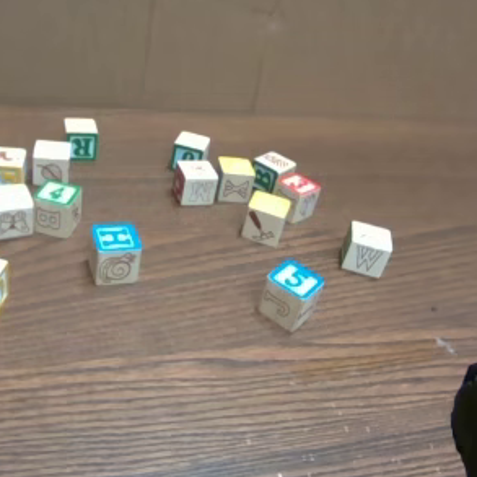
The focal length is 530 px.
Input: need width of the bright blue printed cube located at [292, 293]
Give it in mm. Roughly is fine. Answer in JSON.
Output: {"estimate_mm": 36}
